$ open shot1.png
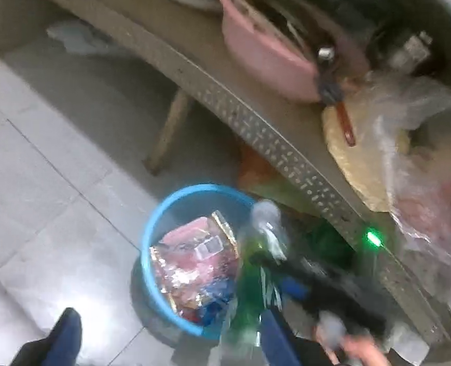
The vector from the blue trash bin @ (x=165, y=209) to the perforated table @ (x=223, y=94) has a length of 20 cm.
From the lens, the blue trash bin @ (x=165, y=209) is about 49 cm away.
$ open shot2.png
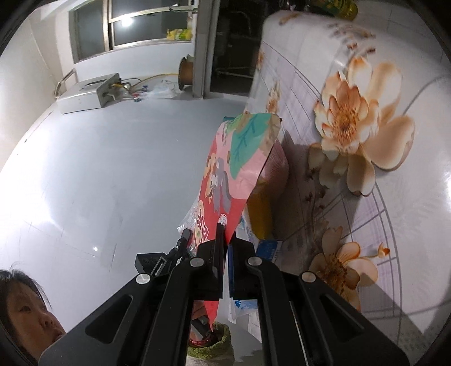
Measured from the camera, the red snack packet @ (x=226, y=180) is 13 cm away.
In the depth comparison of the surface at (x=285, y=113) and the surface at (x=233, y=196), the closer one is the surface at (x=233, y=196).
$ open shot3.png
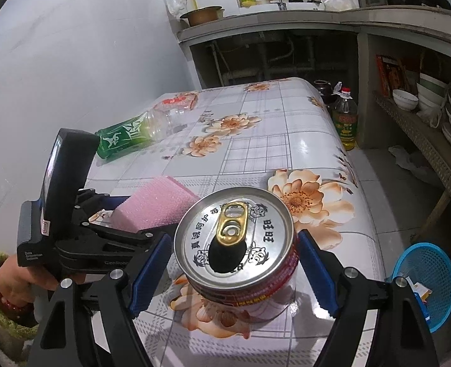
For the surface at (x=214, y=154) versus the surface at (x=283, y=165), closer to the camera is the surface at (x=283, y=165).
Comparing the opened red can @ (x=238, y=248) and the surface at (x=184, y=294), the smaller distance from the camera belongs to the opened red can @ (x=238, y=248).
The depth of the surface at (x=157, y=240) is 10 cm.
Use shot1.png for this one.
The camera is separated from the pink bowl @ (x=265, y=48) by 41 cm.
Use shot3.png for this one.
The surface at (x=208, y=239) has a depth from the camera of 10 cm.
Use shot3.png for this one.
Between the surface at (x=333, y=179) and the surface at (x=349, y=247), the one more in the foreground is the surface at (x=349, y=247).
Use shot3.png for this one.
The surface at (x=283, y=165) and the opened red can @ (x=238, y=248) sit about 18 cm from each other.
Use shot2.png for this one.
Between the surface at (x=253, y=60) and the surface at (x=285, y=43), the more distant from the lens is the surface at (x=253, y=60).
